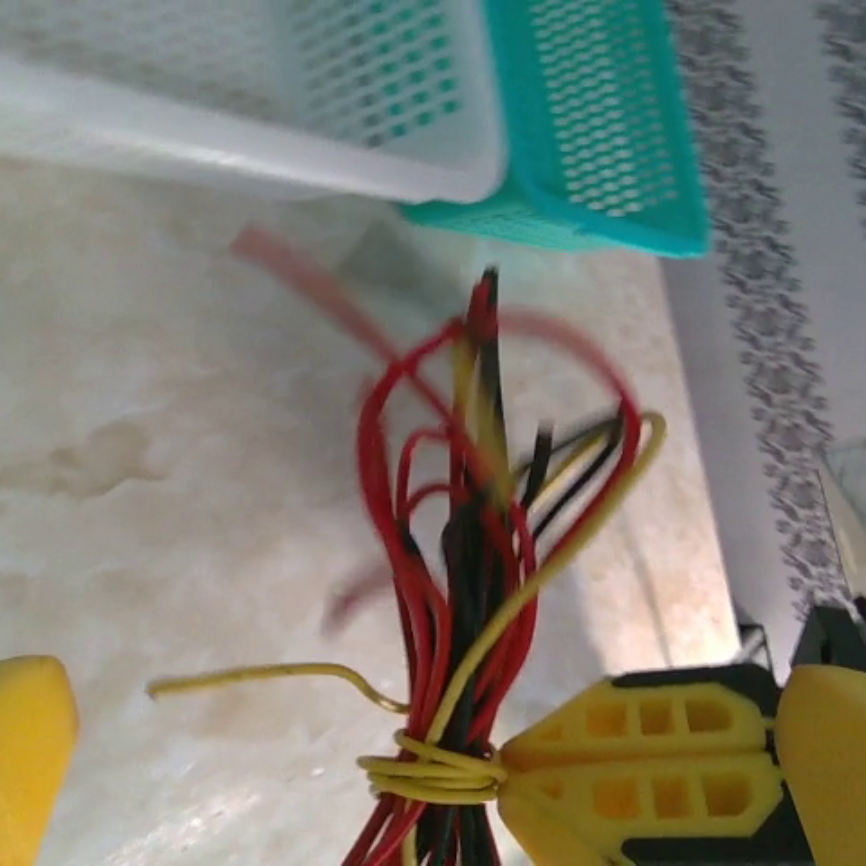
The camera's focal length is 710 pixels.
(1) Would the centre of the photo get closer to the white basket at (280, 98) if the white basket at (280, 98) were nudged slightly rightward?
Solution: yes
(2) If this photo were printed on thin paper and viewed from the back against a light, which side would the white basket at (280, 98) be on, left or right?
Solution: right
